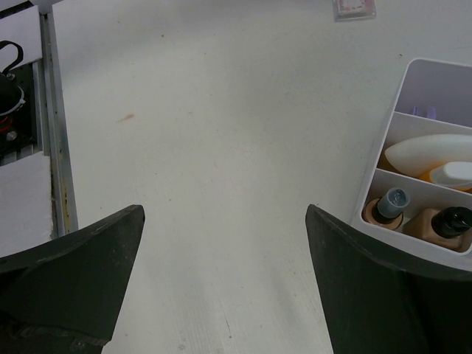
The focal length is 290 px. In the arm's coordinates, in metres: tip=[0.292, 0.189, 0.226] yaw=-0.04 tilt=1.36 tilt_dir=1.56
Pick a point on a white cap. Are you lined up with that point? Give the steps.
White cap: pixel (453, 175)
Going straight down, the gripper lands at: (254, 277)
Gap right in the picture ~ 0.173 m
Gap up in the picture ~ 0.058 m
Picture right, in the arm's axes = (cos(yaw), sin(yaw)) = (cos(-0.04), sin(-0.04)) = (0.999, -0.040)
Picture up, in the arm's axes = (-sin(yaw), cos(yaw)) = (0.040, 0.999)
Move = gap right * picture right + gap up * picture up = 0.173 * (0.999, -0.040) + 0.058 * (0.040, 0.999) = (0.175, 0.051) m
New position = tip + move = (0.292, 0.189) + (0.175, 0.051) = (0.467, 0.240) m
Distance to move = sqrt(0.175**2 + 0.051**2) = 0.182 m
Lined up (within 0.02 m)? 0.182 >= 0.02, so no
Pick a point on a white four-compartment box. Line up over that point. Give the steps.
White four-compartment box: pixel (439, 85)
Going straight down, the gripper lands at: (254, 277)
Gap right in the picture ~ 0.188 m
Gap up in the picture ~ 0.151 m
Picture right, in the arm's axes = (cos(yaw), sin(yaw)) = (cos(-0.04), sin(-0.04)) = (0.999, -0.040)
Picture up, in the arm's axes = (-sin(yaw), cos(yaw)) = (0.040, 0.999)
Move = gap right * picture right + gap up * picture up = 0.188 * (0.999, -0.040) + 0.151 * (0.040, 0.999) = (0.194, 0.143) m
New position = tip + move = (0.292, 0.189) + (0.194, 0.143) = (0.486, 0.332) m
Distance to move = sqrt(0.194**2 + 0.143**2) = 0.241 m
Lined up before moving (within 0.02 m)? 0.241 >= 0.02, so no
